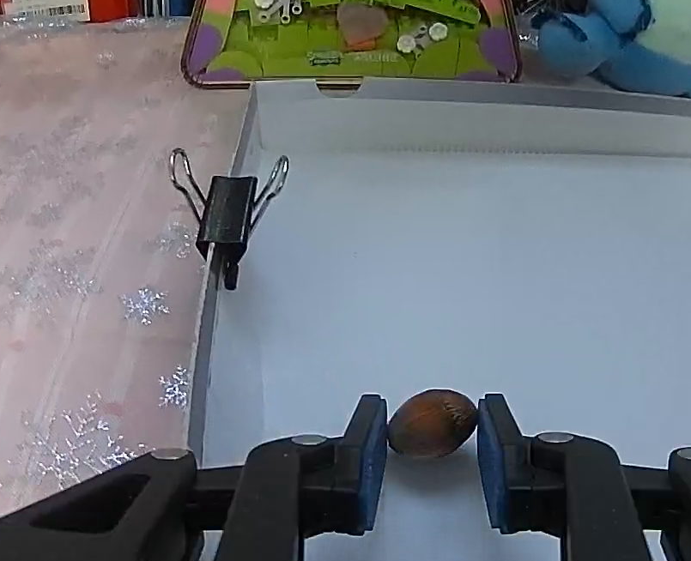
Prompt: distance camera the black binder clip at 228,219
A rough figure will do. Use a full sentence.
Response: Measured from the camera, the black binder clip at 228,219 is 19 cm away.

Prompt: between the white shallow box at 578,300 and the brown nut at 433,422 which is further from camera
Use a full sentence.
Response: For the white shallow box at 578,300 versus the brown nut at 433,422, the deeper object is the white shallow box.

Prompt: Say the depth of the spot at 139,247. A rough figure will do. Use a full sentence.
Response: The camera depth at the spot at 139,247 is 23 cm.

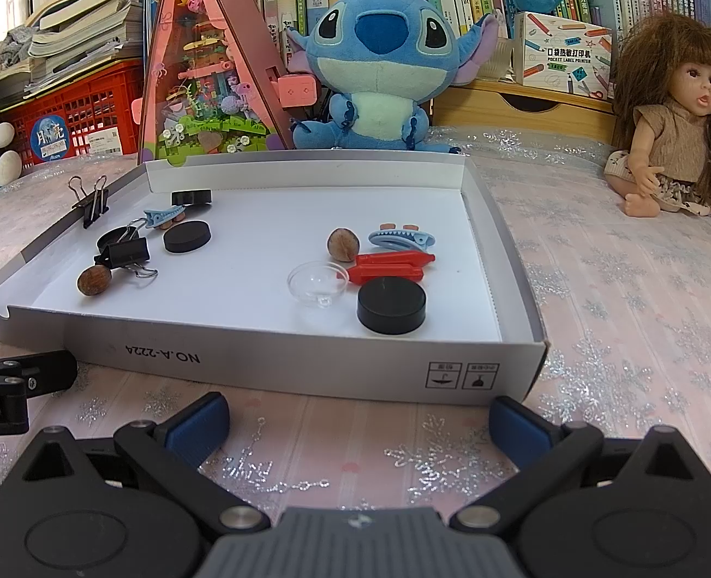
Prompt: distance camera the spot at 355,493
A rough figure will do. Use a full sentence.
Response: Measured from the camera, the spot at 355,493 is 13 cm away.

Prompt: between the box at 279,354 and the black puck at 392,305 which is further from camera
Use a full sentence.
Response: For the box at 279,354 versus the black puck at 392,305, the deeper object is the black puck.

Prompt: Say the depth of the spot at 350,138. A rough figure will do. Use a full sentence.
Response: The camera depth at the spot at 350,138 is 37 cm.

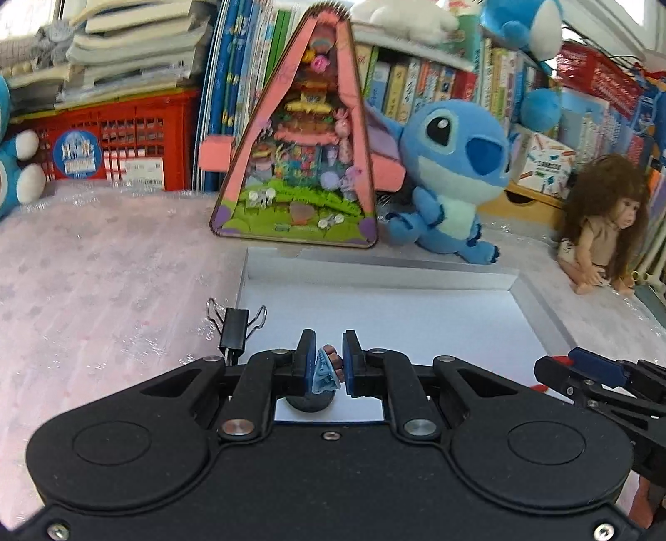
Prompt: distance camera the spot at 393,395
A rough figure will do. Use a full sentence.
Response: Measured from the camera, the spot at 393,395 is 7 cm away.

Prompt: between the spot at 510,196 and the spot at 487,378 which is further from camera
Use a full sentence.
Response: For the spot at 510,196 versus the spot at 487,378, the deeper object is the spot at 510,196.

Prompt: Say the depth of the spot at 287,372. A rough figure will do. Use a full sentence.
Response: The camera depth at the spot at 287,372 is 10 cm.

